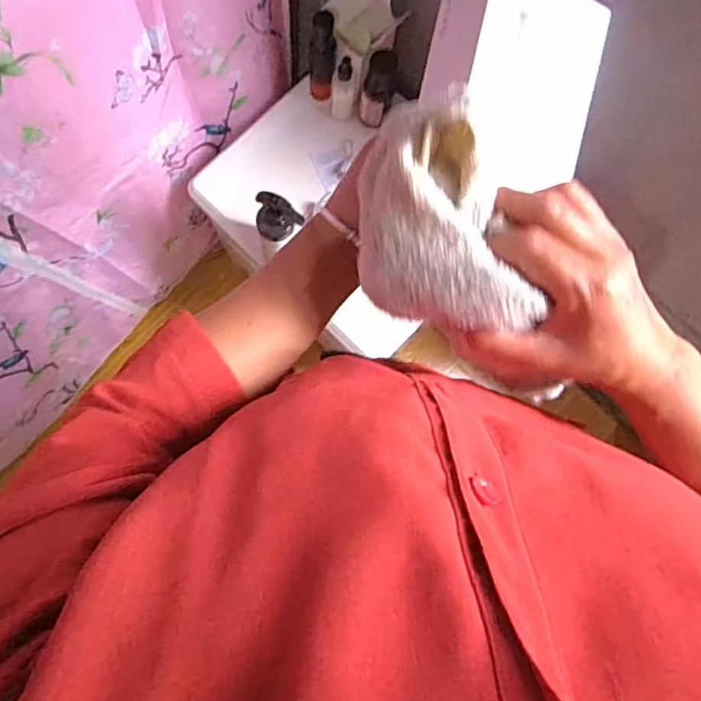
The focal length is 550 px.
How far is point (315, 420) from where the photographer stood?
9.89 inches

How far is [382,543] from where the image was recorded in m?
0.19

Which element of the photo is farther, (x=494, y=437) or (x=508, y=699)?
(x=494, y=437)

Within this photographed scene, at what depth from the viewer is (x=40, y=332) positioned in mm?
957

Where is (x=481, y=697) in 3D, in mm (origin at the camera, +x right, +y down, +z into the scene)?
(35, 94, 163)

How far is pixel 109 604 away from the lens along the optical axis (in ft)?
0.55

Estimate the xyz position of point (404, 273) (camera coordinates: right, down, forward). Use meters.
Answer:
(0.028, -0.041, 0.292)

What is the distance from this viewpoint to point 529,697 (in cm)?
16.6

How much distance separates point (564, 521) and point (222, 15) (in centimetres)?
76.2

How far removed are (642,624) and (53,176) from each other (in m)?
0.75

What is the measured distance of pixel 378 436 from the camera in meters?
0.24

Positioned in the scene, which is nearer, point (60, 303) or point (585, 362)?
point (585, 362)

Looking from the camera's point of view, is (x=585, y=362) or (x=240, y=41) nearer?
(x=585, y=362)

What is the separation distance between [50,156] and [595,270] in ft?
2.14

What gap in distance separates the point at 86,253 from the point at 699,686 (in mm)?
936

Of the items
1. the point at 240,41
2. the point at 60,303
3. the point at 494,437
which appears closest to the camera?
the point at 494,437

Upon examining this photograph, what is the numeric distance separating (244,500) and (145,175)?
2.550 ft

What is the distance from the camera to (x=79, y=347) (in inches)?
44.97

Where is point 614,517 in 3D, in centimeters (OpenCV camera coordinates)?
(10.7, 6.7, 24.4)

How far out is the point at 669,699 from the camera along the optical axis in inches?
7.44

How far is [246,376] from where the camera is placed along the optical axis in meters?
0.34

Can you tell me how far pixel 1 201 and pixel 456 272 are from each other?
2.001ft

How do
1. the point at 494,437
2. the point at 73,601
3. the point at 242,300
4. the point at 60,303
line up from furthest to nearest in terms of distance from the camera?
the point at 60,303
the point at 242,300
the point at 494,437
the point at 73,601
